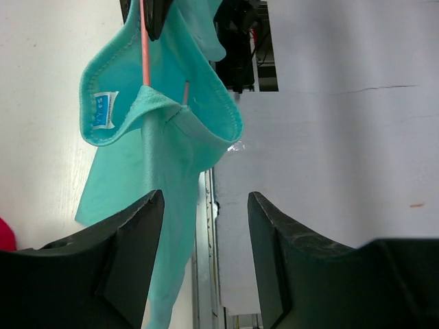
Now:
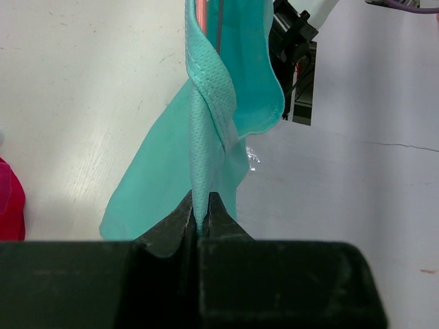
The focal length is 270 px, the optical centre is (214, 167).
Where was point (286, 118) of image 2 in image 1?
[252, 89]
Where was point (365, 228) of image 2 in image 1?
[352, 179]
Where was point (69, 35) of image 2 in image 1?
[9, 56]
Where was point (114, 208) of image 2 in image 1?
hidden
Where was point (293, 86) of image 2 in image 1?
[252, 53]
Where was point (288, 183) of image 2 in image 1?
[269, 154]
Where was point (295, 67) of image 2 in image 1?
[249, 34]
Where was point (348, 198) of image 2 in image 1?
[330, 154]
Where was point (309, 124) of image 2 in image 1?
[276, 89]
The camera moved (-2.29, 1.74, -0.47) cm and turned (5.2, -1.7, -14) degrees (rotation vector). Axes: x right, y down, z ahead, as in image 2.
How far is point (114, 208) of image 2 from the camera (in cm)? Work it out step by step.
Same point in image 1: hidden, so can't triangulate
Estimated depth ≈ 44.3 cm
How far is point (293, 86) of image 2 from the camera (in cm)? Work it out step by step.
Same point in image 1: (252, 53)
Lens distortion: small
Without the rotation = (252, 53) rotated by (-5.2, 1.7, 14) degrees = (282, 93)
Parallax in x = 282 − 293 = -11 px
Pixels from centre = 282 − 214 = 68 px
Depth = (focal length × move right − pixels from centre × move ahead) ÷ parallax = (270 × (-2.29) − 68 × (-0.47)) ÷ (-11) = (-618.3 − (-31.96)) ÷ (-11) = -586.34 ÷ (-11) = 53.3 cm
